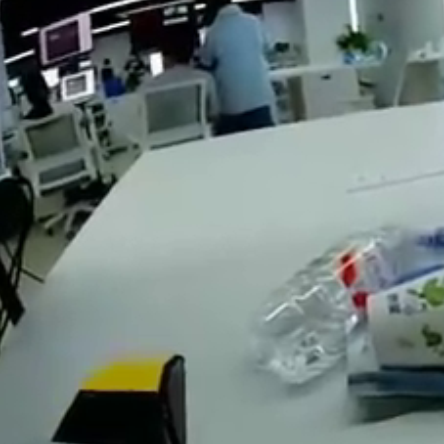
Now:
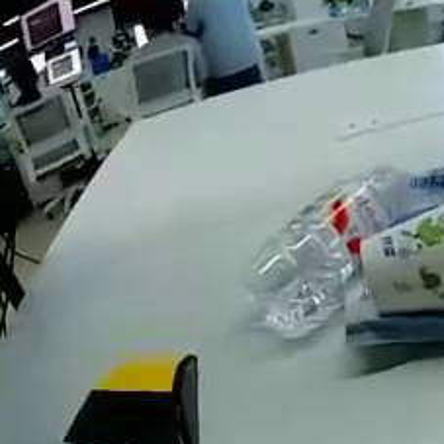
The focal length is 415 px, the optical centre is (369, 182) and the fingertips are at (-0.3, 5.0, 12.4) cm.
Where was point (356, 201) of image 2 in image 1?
[364, 257]
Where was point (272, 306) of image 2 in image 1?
[276, 351]
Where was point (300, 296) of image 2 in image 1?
[304, 344]
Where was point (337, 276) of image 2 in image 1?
[341, 327]
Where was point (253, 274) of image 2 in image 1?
[259, 320]
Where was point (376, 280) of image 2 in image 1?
[380, 335]
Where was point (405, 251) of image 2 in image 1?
[410, 309]
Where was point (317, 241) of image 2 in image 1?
[325, 293]
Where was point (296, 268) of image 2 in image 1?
[302, 317]
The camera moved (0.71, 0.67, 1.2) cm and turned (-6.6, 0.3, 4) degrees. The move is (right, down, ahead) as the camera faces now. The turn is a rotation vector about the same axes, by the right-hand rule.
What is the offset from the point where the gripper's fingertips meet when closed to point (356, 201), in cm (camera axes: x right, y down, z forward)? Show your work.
Same point in image 1: (364, 257)
Lens distortion: small
Corrected for the turn = (364, 257) rotated by (6.6, -0.3, -4) degrees = (365, 209)
Parallax in x = 365 − 356 = 9 px, too small to triangulate
Depth by eye ≈ 30.6 cm
Right of the camera = (x − centre x) × depth ÷ focal length = (356 − 369) × 30.6 ÷ 415 = -1.0 cm
Down from the camera = (y − centre y) × depth ÷ focal length = (201 − 182) × 30.6 ÷ 415 = 1.4 cm
From the fingertips = (right, down, depth) − fingertips = (-1.0, 1.4, 30.6) − (-0.3, 5.0, 12.4) = (-0.7, -3.6, 18.2) cm
Between the fingers? no
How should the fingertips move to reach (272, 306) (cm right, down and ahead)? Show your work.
Same point in image 1: (276, 351)
Lens distortion: too large to triangulate
Depth by eye ≈ 27.1 cm
Right of the camera ≈ -6.7 cm
Down from the camera ≈ 8.5 cm
From the fingertips = (right, down, depth) − fingertips = (-6.7, 8.5, 27.1) − (-0.3, 5.0, 12.4) = (-6.4, 3.5, 14.7) cm
Between the fingers? no
